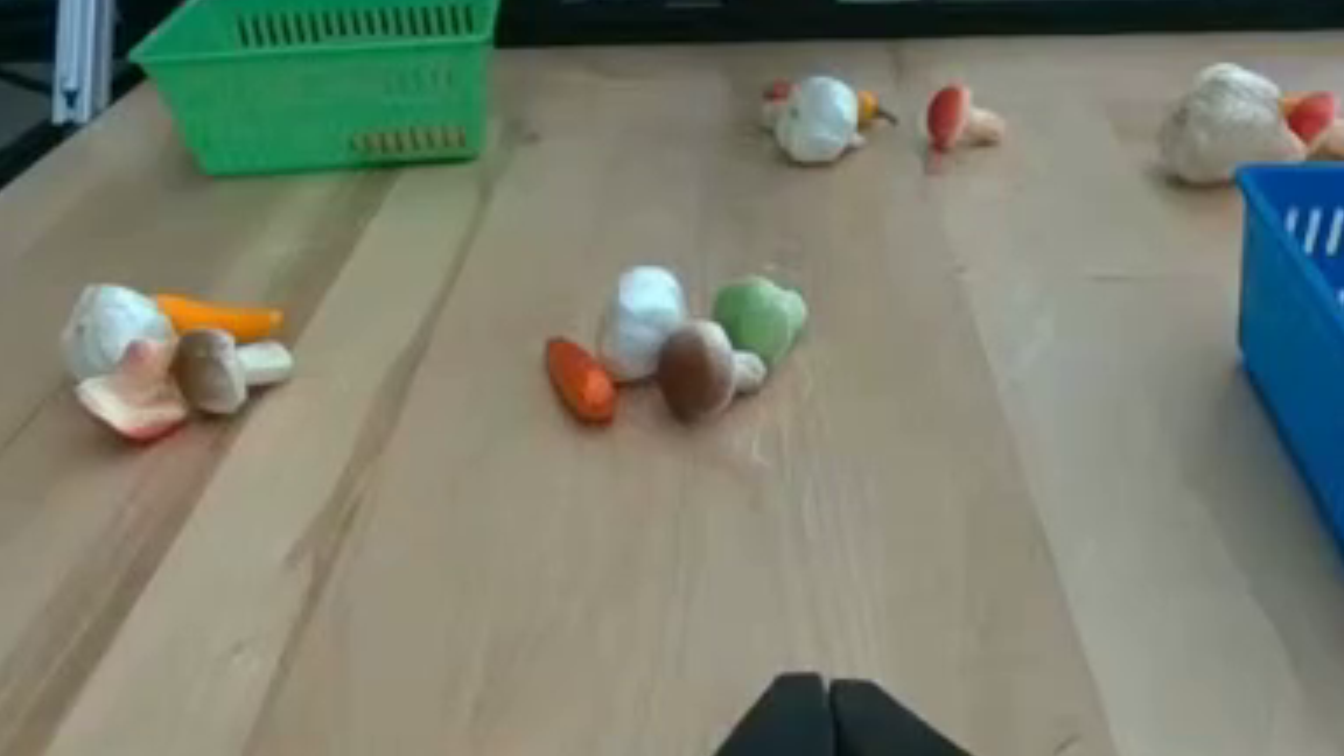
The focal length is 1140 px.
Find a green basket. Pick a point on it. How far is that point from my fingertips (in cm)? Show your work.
Where the fingertips would meet: at (837, 722), depth ≈ 10.9 cm
Green basket: at (316, 75), depth ≈ 48.3 cm
Ahead = object depth - fingertip depth = 48.3 - 10.9 = 37.4 cm
Right of the fingertips ≈ -18.7 cm
Down from the fingertips ≈ -21.3 cm
Straight-line distance = sqrt(ahead^2 + right^2 + down^2) = sqrt(37.4^2 + (-18.7)^2 + (-21.3)^2) = 46.9 cm
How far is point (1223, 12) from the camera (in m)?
0.65
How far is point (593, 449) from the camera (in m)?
0.34
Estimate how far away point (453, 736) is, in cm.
25.1
